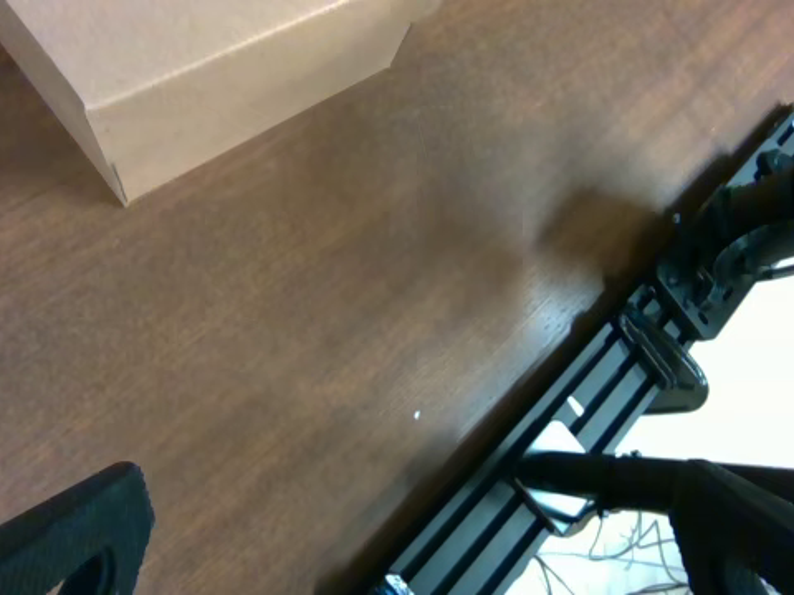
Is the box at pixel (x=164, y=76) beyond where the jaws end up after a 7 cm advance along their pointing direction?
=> Yes.
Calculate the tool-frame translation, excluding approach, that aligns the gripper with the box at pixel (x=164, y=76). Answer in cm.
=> 9.6 cm to the left, 5.9 cm up.
